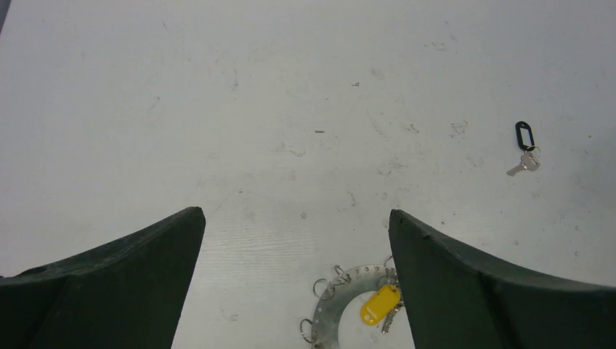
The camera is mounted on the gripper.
the yellow tag at (x=380, y=304) offset left or right of the jaws: 8 cm to the right.
claw tip to the lone key at (x=525, y=148) distance: 41 cm.
lens-to-yellow tag at (x=380, y=304) distance: 33 cm.
